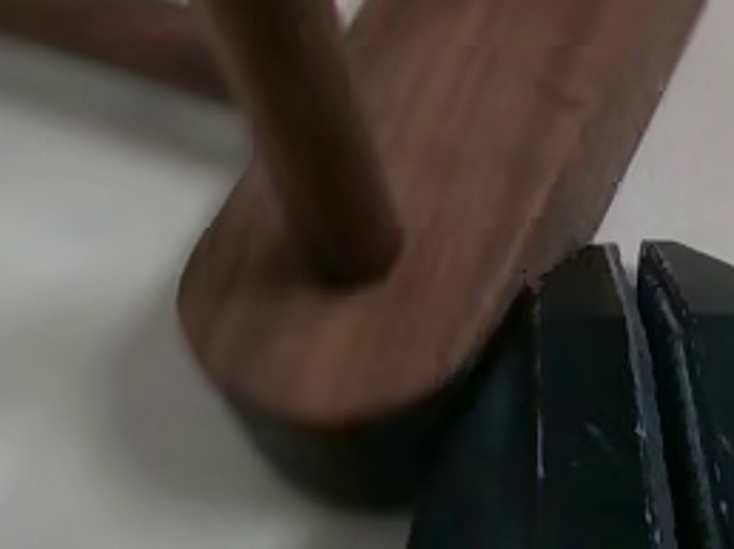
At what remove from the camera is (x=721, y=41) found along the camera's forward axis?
0.362 ft

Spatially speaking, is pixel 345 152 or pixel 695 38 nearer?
pixel 345 152

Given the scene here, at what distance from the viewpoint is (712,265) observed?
0.080m

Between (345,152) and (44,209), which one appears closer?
(345,152)

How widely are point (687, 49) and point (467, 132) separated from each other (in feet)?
0.096

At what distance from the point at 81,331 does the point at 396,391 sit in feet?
0.114

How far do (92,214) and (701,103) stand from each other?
2.36 inches

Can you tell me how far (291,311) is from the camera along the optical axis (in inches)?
3.59

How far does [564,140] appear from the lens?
0.312ft

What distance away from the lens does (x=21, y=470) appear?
0.101 m

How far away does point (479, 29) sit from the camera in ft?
0.346

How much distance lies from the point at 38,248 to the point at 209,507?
3.3cm

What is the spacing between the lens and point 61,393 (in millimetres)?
104

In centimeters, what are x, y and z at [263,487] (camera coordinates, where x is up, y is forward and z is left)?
(-1.7, 9.5, 0.8)

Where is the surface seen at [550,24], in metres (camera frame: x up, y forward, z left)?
(0.024, 0.104, -0.017)

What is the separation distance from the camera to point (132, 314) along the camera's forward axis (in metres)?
0.106

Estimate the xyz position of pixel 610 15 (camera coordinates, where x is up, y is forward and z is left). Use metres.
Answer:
(0.025, 0.103, -0.023)

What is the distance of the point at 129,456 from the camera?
99 mm
